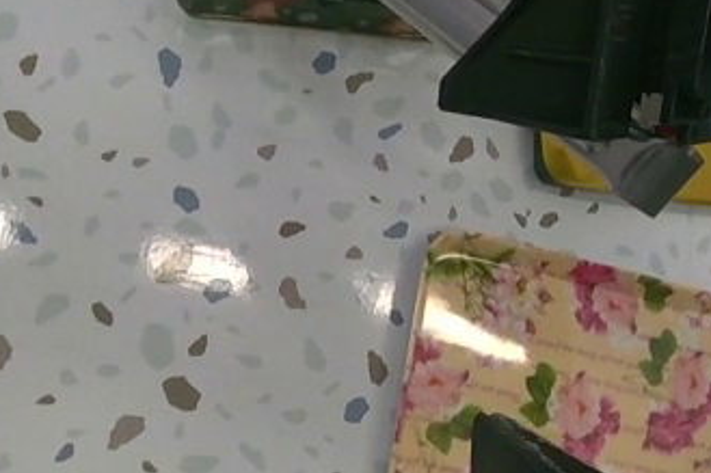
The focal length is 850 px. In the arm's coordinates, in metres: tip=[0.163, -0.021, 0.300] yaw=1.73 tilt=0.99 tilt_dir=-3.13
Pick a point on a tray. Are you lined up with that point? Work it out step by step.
Tray: pixel (642, 374)
Where the gripper would land if it went straight down: (118, 408)
Gap right in the image ≈ 0.310 m
Gap up in the image ≈ 0.021 m
Image right, in the arm's axes = (cos(yaw), sin(yaw)) = (cos(1.73), sin(1.73)) = (-0.159, 0.987)
Image up, in the arm's axes = (-sin(yaw), cos(yaw)) = (-0.987, -0.159)
Move = gap right * image right + gap up * image up = 0.310 * (-0.159, 0.987) + 0.021 * (-0.987, -0.159) = (-0.070, 0.303) m
Goal = tip + move = (0.163, -0.021) + (-0.070, 0.303) = (0.093, 0.282) m
Distance to move = sqrt((-0.070)^2 + 0.303^2) = 0.311 m
Lined up (within 0.02 m)? 0.311 >= 0.02, so no
